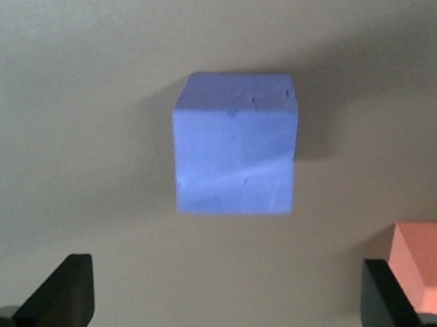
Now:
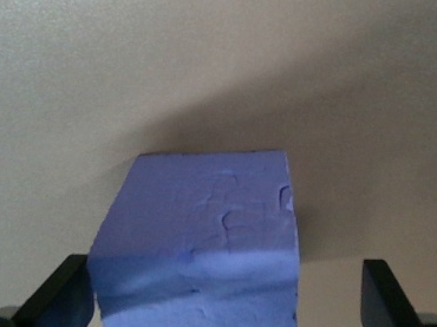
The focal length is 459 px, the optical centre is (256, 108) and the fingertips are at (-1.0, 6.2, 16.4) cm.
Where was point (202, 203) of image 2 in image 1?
[238, 93]
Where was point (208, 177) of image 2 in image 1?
[240, 83]
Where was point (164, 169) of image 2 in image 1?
[211, 79]
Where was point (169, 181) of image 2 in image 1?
[216, 84]
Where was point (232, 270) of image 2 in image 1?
[258, 123]
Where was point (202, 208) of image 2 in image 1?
[238, 95]
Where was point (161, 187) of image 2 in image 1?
[211, 86]
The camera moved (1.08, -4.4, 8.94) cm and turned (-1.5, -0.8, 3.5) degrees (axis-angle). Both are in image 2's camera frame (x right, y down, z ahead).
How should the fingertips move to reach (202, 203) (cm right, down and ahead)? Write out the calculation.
Same point in image 1: (238, 93)
Lens distortion: small
Corrected for the turn = (238, 93) rotated by (1.5, 0.8, -3.5) degrees = (243, 82)
Disparity in y = 82 - 203 = -121 px
Pixels from centre = 82 - 108 = -26 px
Depth = (focal length × move down - pixels from centre × move ahead) / disparity = (459 × (-4.4) - (-26) × 8.94) / (-121) = (-2019.6 - (-232.44)) / (-121) = -1787.16 / (-121) = 14.8 cm
Right of the camera = (x - centre x) × depth / focal length = (202 - 256) × 14.8 / 459 = -1.7 cm
Down from the camera = (y - centre y) × depth / focal length = (203 - 108) × 14.8 / 459 = 3.1 cm
From the fingertips = (right, down, depth) - fingertips = (-1.7, 3.1, 14.8) - (-1.0, 6.2, 16.4) = (-0.7, -3.1, -1.6) cm
Would closing now pinch that exact spot? no
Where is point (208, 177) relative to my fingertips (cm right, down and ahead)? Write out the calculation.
Same point in image 1: (240, 83)
Lens distortion: small
Corrected for the turn = (240, 83) rotated by (1.5, 0.8, -3.5) degrees = (245, 72)
Disparity in y = 72 - 177 = -105 px
Pixels from centre = 72 - 108 = -36 px
Depth = (focal length × move down - pixels from centre × move ahead) / disparity = (459 × (-4.4) - (-36) × 8.94) / (-105) = (-2019.6 - (-321.84)) / (-105) = -1697.76 / (-105) = 16.2 cm
Right of the camera = (x - centre x) × depth / focal length = (208 - 256) × 16.2 / 459 = -1.7 cm
Down from the camera = (y - centre y) × depth / focal length = (177 - 108) × 16.2 / 459 = 2.4 cm
From the fingertips = (right, down, depth) - fingertips = (-1.7, 2.4, 16.2) - (-1.0, 6.2, 16.4) = (-0.7, -3.8, -0.2) cm
Would closing now pinch that exact spot? no
